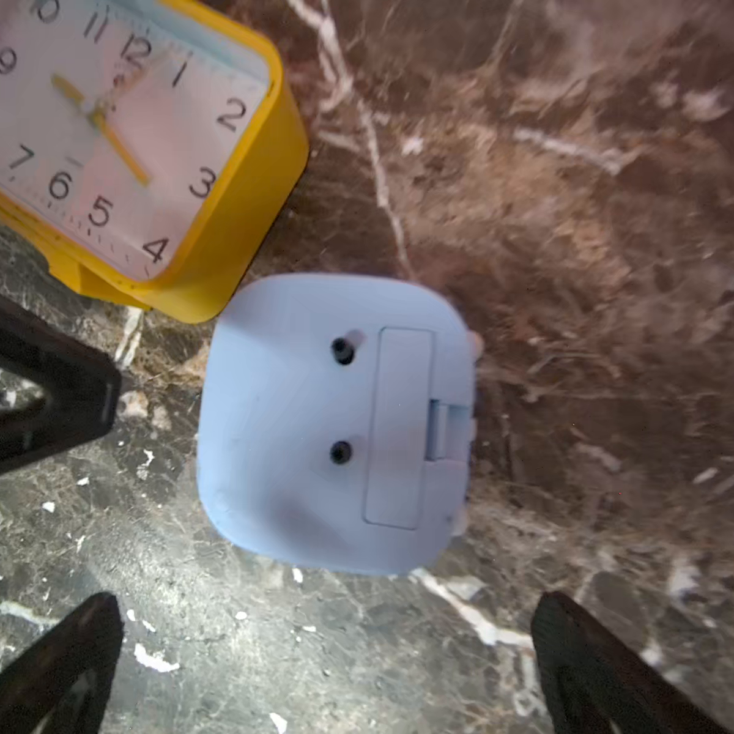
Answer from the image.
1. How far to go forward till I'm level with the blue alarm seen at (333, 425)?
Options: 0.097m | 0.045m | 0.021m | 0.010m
0.045m
